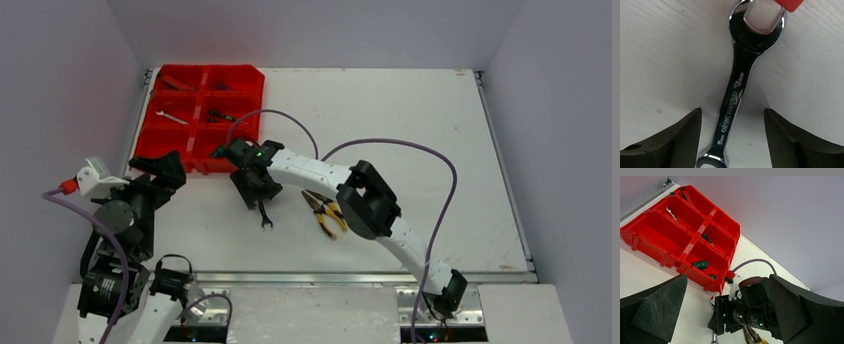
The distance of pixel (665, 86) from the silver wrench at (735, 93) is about 54 mm.
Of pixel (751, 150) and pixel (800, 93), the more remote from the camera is pixel (751, 150).
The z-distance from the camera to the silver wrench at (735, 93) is 135 mm.
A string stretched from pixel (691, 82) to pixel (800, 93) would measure 81 mm.
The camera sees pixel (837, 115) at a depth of 144 mm.
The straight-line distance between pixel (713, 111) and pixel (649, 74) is 55 mm.
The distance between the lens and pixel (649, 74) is 135 mm.
